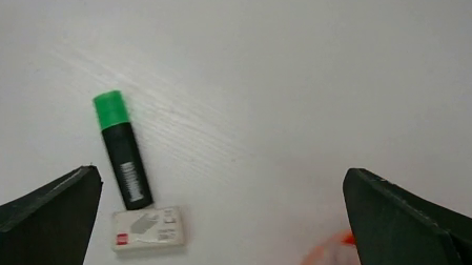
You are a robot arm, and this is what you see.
**Compute the real length of the white eraser. Tell me briefly.**
The span of the white eraser along its longest direction is 0.055 meters.

**Let me know whether the white eraser exceeds 0.058 meters in width. True or false?**
false

